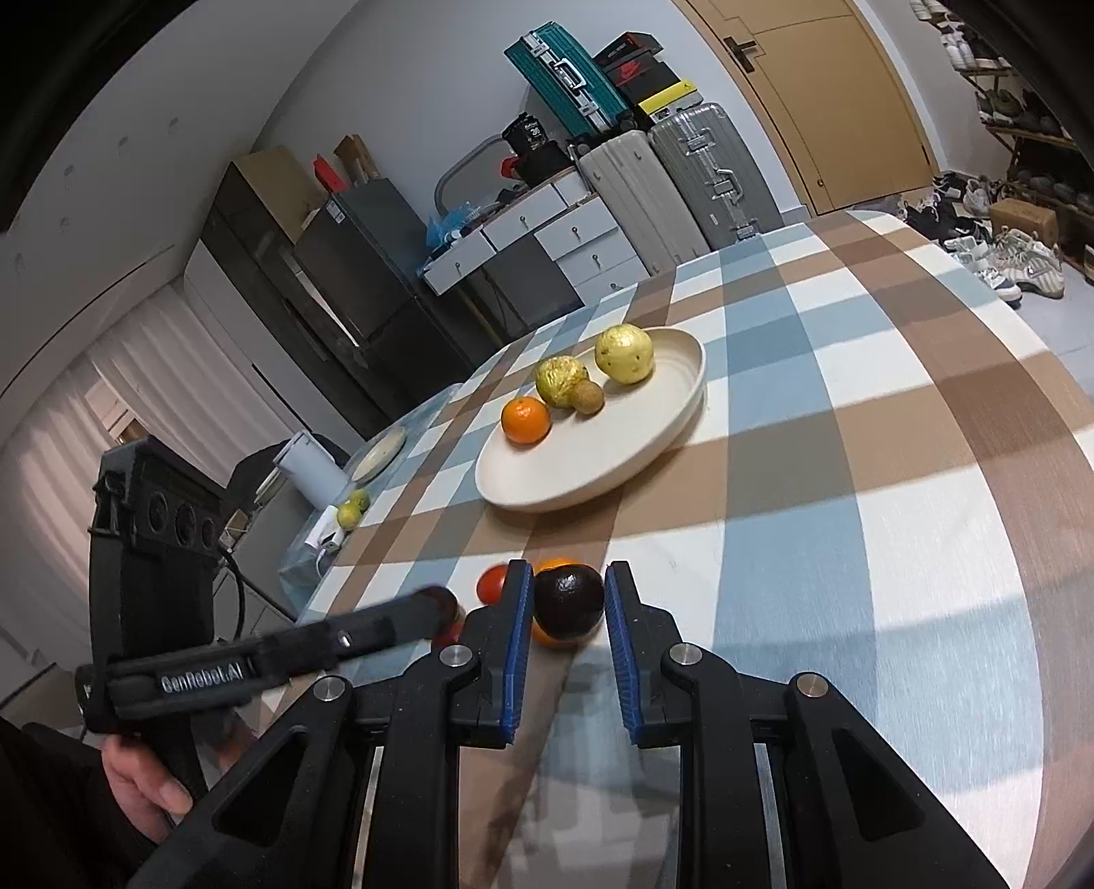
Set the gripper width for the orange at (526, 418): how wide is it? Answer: Somewhere near 0.042 m.
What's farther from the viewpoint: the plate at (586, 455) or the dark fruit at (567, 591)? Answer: The plate is further away.
